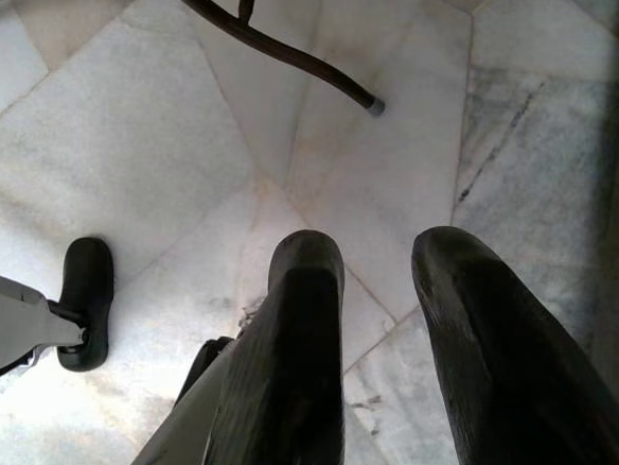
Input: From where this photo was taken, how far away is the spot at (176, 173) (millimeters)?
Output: That's 651mm.
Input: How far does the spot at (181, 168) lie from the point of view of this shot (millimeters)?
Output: Roughly 651mm.
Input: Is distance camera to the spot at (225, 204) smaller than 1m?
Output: Yes
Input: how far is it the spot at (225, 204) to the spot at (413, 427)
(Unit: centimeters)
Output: It's about 44.5cm.
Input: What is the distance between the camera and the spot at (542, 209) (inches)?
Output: About 26.2in from the camera.
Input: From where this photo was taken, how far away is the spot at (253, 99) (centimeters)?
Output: 65.3cm or so.
